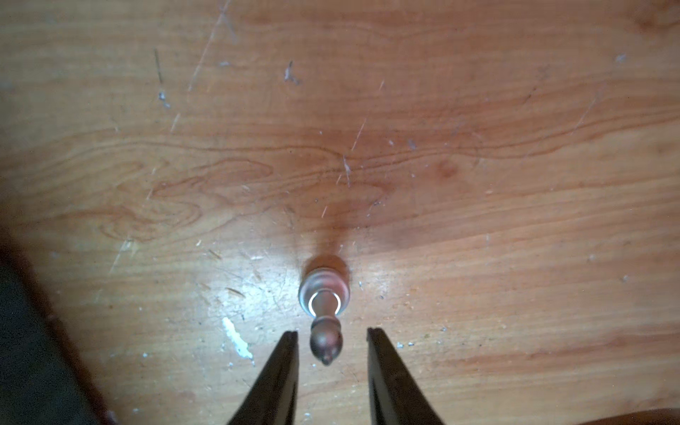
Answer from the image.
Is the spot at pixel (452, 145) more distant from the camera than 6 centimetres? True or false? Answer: true
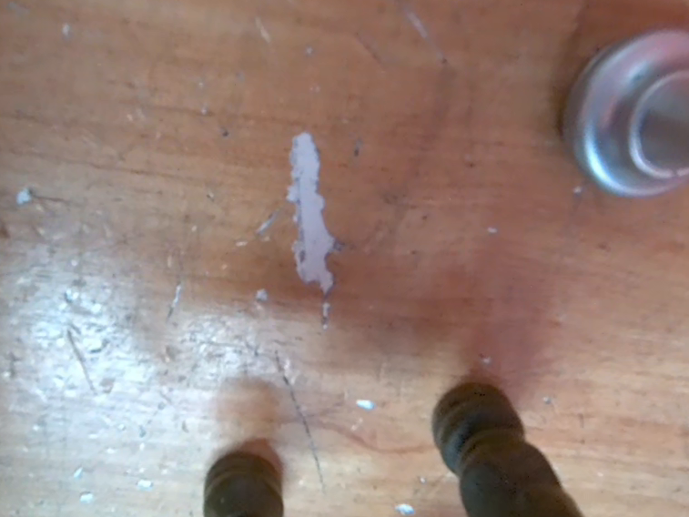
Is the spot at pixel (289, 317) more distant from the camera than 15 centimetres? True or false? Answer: false
